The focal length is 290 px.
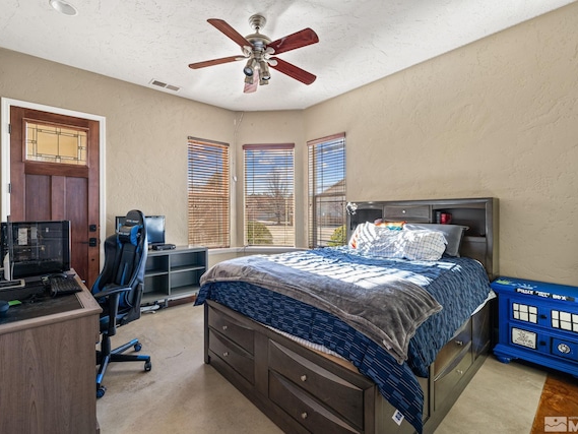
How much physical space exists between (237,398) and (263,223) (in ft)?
10.6

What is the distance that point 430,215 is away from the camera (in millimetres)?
3417

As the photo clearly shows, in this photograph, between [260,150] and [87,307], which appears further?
[260,150]

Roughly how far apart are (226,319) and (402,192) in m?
2.71

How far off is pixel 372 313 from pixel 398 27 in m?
2.79

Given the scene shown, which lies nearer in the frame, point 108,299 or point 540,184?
point 108,299

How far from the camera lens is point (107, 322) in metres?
2.19

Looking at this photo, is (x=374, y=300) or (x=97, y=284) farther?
(x=97, y=284)

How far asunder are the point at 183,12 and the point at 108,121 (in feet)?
6.41

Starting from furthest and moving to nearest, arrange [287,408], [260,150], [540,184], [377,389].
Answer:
[260,150] → [540,184] → [287,408] → [377,389]

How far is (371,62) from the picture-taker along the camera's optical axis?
11.7 ft

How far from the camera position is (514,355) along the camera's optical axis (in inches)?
104

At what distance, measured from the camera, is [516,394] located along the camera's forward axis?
2.23 meters

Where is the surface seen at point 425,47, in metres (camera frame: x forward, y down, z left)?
(3.24, -1.84, -1.48)

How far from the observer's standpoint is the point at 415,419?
4.39 ft

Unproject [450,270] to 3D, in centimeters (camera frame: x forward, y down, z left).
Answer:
(236, 43, -128)

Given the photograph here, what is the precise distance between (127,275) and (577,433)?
3.33 metres

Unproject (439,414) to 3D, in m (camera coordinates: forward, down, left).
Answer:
(1.92, 1.27, -0.97)

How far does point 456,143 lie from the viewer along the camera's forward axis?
333cm

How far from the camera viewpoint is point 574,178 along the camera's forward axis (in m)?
2.62

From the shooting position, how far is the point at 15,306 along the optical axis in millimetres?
1565

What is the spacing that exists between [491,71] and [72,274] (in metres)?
4.30

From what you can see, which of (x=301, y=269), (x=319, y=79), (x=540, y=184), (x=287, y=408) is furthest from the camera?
(x=319, y=79)
